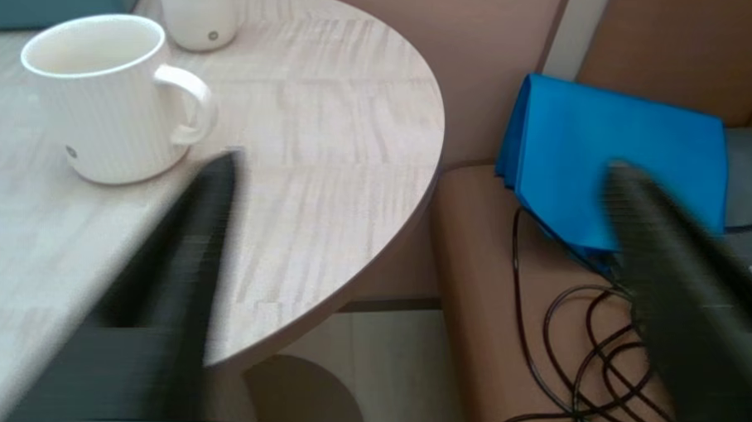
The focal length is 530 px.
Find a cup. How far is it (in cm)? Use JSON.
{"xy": [113, 103], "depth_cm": 35.2}
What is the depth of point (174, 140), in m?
0.396
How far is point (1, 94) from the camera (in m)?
0.483
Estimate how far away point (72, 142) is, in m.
0.369
